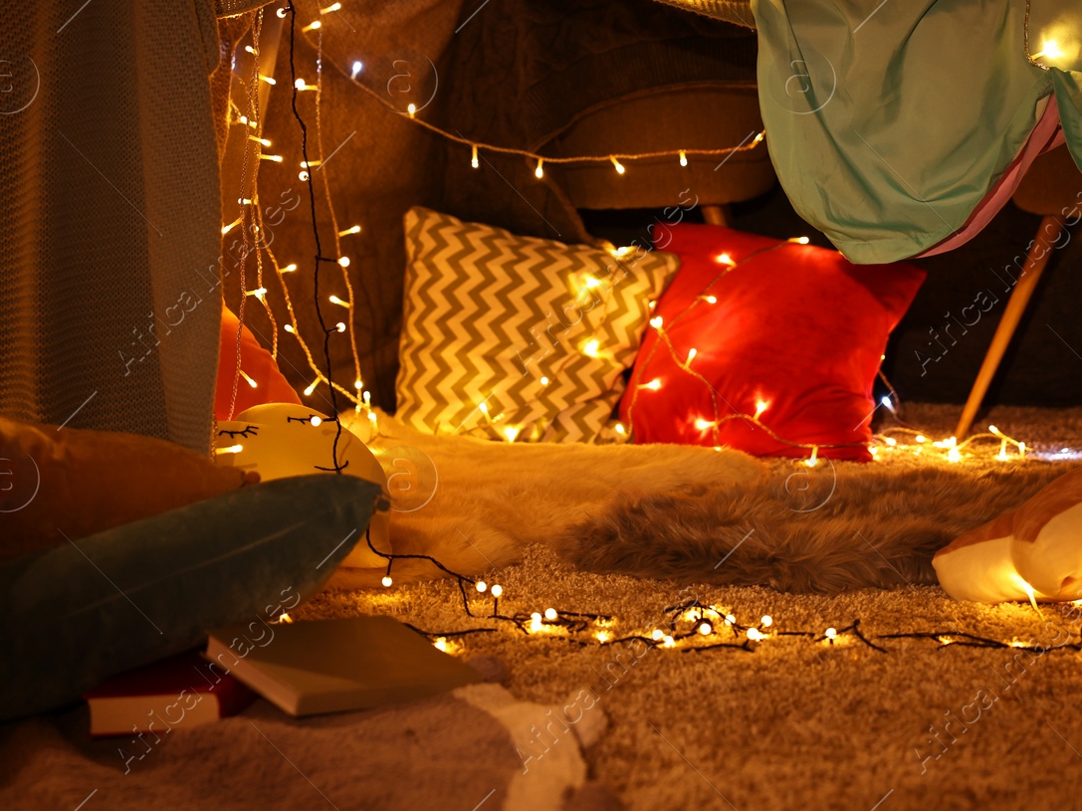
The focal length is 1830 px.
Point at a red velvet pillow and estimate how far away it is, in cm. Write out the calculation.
Pixel: (764, 345)
Endpoints: (634, 373), (911, 301)
Span in the image = sqrt((911 - 634)^2 + (373 - 301)^2) = 286 px
Real span ≈ 42.6 cm
Depth = focal length * real span / span in the image = 1830 * 42.6 / 286 = 272.6 cm
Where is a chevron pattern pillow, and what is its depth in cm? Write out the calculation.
Pixel: (520, 330)
Endpoints: (404, 330), (647, 324)
Span in the image = sqrt((647 - 404)^2 + (330 - 324)^2) = 243 px
Real span ≈ 36.9 cm
Depth = focal length * real span / span in the image = 1830 * 36.9 / 243 = 277.9 cm
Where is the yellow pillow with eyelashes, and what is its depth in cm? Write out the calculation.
Pixel: (305, 455)
Endpoints: (239, 413), (392, 545)
Span in the image = sqrt((392 - 239)^2 + (545 - 413)^2) = 202 px
Real span ≈ 23.4 cm
Depth = focal length * real span / span in the image = 1830 * 23.4 / 202 = 212.0 cm
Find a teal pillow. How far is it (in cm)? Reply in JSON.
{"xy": [127, 598], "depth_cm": 167.1}
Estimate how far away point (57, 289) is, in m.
1.903
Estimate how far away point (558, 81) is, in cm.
289.4
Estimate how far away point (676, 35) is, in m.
2.812
